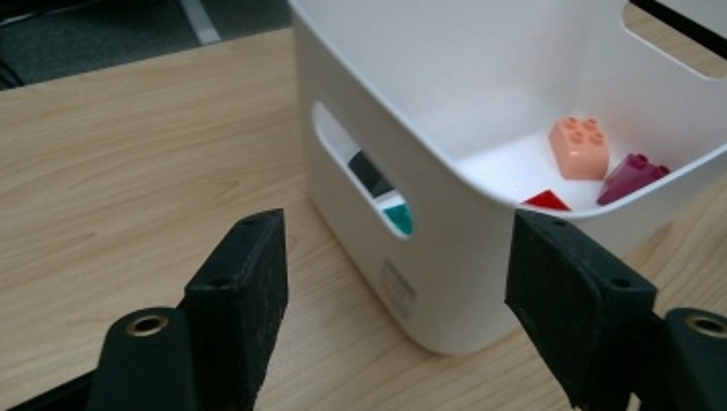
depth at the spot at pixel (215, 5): 1676 mm
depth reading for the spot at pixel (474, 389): 242 mm
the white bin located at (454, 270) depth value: 171 mm
